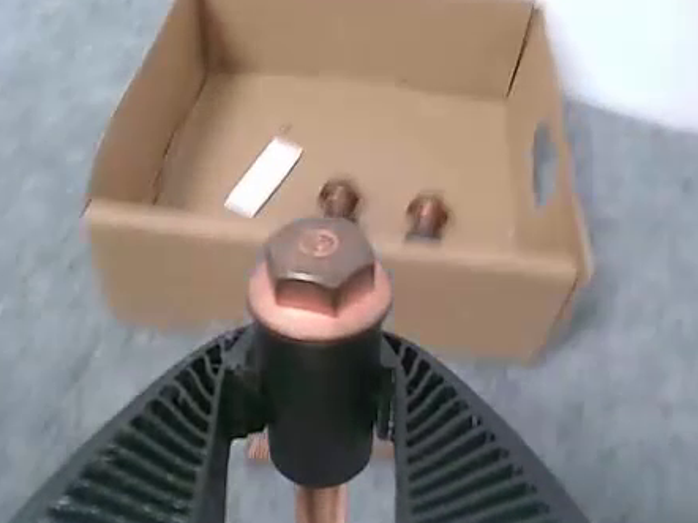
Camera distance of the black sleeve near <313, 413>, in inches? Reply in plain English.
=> The black sleeve near <313, 413> sits 4.6 in from the camera.
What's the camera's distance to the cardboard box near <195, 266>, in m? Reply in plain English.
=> The cardboard box near <195, 266> lies at roughly 0.270 m from the camera.
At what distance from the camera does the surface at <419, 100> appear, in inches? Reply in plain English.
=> The surface at <419, 100> appears at a camera distance of 15.9 in.
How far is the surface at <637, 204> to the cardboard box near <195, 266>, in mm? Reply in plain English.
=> The straight-line distance between the surface at <637, 204> and the cardboard box near <195, 266> is 235 mm.
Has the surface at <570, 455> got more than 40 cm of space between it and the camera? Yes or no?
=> No
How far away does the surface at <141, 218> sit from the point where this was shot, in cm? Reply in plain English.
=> In this image, the depth of the surface at <141, 218> is roughly 25.6 cm.
